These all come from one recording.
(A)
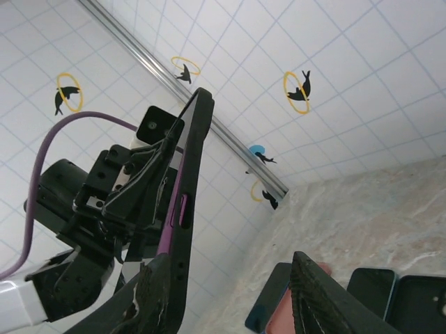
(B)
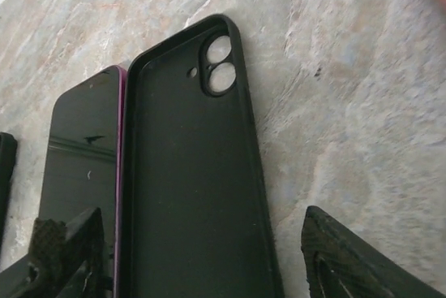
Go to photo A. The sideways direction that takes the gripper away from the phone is left.
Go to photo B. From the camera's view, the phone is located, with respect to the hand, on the left.
